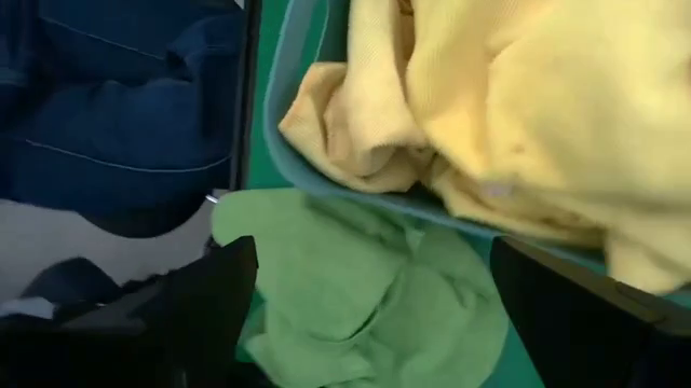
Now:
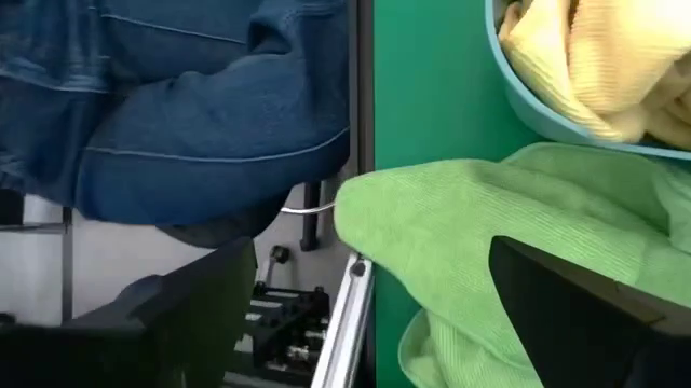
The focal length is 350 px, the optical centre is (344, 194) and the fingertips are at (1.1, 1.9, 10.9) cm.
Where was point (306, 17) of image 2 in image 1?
[207, 57]
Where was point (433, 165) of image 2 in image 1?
[283, 190]
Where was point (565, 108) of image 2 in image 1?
[324, 170]
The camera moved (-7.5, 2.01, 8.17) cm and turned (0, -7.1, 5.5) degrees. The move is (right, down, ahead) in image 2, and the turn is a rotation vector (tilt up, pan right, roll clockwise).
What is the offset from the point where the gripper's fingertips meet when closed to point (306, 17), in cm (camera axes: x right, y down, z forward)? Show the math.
Same point in image 1: (207, 57)
Lens distortion: small
Corrected for the turn = (207, 57) rotated by (0, 7.1, -5.5) degrees = (243, 74)
Parallax in x = 243 - 306 = -63 px
Pixels from centre = 243 - 344 = -101 px
Depth = (focal length * move right - pixels from centre * move ahead) / parallax = (350 * (-7.5) - (-101) * 8.17) / (-63) = (-2625 - (-825.17)) / (-63) = -1799.83 / (-63) = 28.6 cm
Right of the camera ≈ -3.2 cm
Down from the camera ≈ -14.6 cm
Offset = (right, down, depth) - fingertips = (-3.2, -14.6, 28.6) - (1.1, 1.9, 10.9) = (-4.3, -16.5, 17.7) cm
Is that point where the fingertips would close? no
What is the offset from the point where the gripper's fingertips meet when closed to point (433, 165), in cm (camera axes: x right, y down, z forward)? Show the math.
Same point in image 1: (283, 190)
Lens distortion: small
Corrected for the turn = (283, 190) rotated by (0, 7.1, -5.5) degrees = (327, 194)
Parallax in x = 327 - 433 = -106 px
Pixels from centre = 327 - 344 = -17 px
Depth = (focal length * move right - pixels from centre * move ahead) / parallax = (350 * (-7.5) - (-17) * 8.17) / (-106) = (-2625 - (-138.89)) / (-106) = -2486.11 / (-106) = 23.5 cm
Right of the camera = (x - centre x) * depth / focal length = (433 - 344) * 23.5 / 350 = 6.0 cm
Down from the camera = (y - centre y) * depth / focal length = (165 - 194) * 23.5 / 350 = -1.9 cm
Offset = (right, down, depth) - fingertips = (6.0, -1.9, 23.5) - (1.1, 1.9, 10.9) = (4.9, -3.8, 12.6) cm
Is that point where the fingertips would close? no
